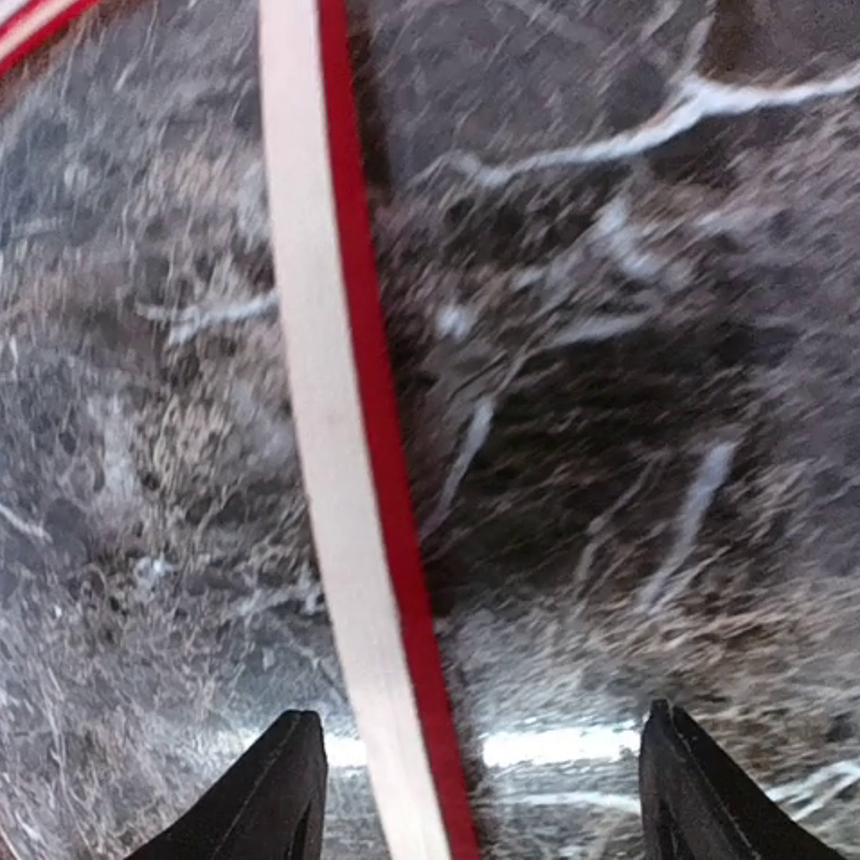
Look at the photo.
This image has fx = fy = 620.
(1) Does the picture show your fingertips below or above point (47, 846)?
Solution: In the picture, the fingertips are above point (47, 846).
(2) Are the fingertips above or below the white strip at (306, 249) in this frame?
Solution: The fingertips appear below the white strip at (306, 249) in the frame.
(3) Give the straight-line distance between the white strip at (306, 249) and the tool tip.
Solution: 10.4 cm in a straight line.
